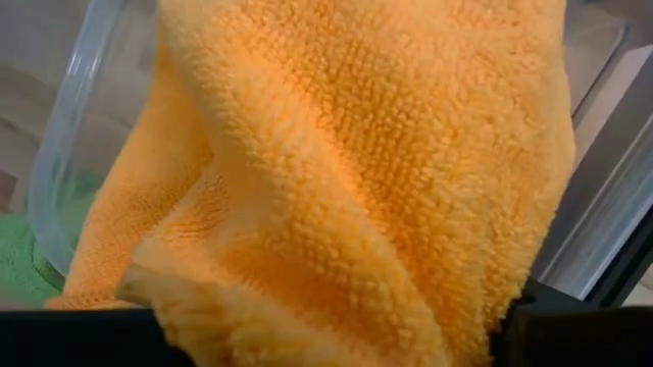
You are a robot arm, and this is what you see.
Let me know how far beyond the spot at pixel (398, 109) the spot at pixel (54, 53) sits along the viewing direction. Use cm.
about 20.5 centimeters
How far away does the towel located at (347, 174) sit from the point where this was shot, in cm?
about 6.6 centimeters
the camera and the spot at pixel (30, 130) less than 10 centimeters apart? Answer yes or no.
no
camera to the spot at pixel (317, 80) distance pls
Use cm.
about 6.8 centimeters
Depth to the spot at pixel (452, 289), please. Use cm.
about 6.3 centimeters
Please report the distance between the lens and the spot at pixel (471, 328). Use cm.
about 6.4 centimeters
